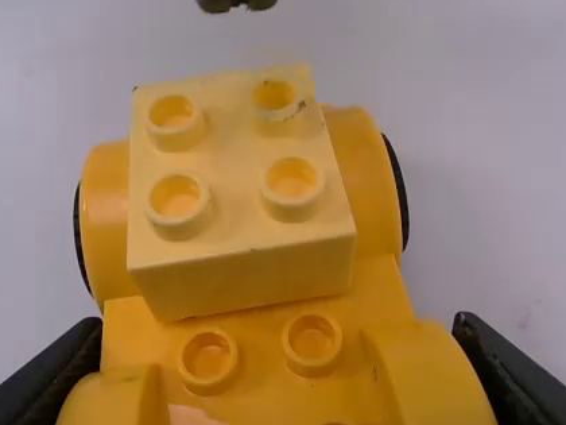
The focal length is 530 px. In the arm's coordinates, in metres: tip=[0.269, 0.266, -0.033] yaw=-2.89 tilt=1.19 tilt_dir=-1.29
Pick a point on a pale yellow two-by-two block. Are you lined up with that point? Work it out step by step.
Pale yellow two-by-two block: pixel (239, 201)
Spot straight below the gripper: (277, 346)
Offset right in the picture: about -0.004 m
Offset up in the picture: about 0.009 m
Picture right, in the arm's axes = (cos(yaw), sin(yaw)) = (cos(-2.89), sin(-2.89)) = (-0.969, -0.249)
Picture up, in the arm's axes = (-sin(yaw), cos(yaw)) = (0.249, -0.969)
Move = offset right * picture right + offset up * picture up = -0.004 * (-0.969, -0.249) + 0.009 * (0.249, -0.969) = (0.006, -0.008) m
Target = tip + move = (0.269, 0.266) + (0.006, -0.008) = (0.275, 0.258) m
Distance to move = sqrt(0.006^2 + (-0.008)^2) = 0.010 m
Lined up (within 0.02 m)? 0.010 < 0.02, so yes
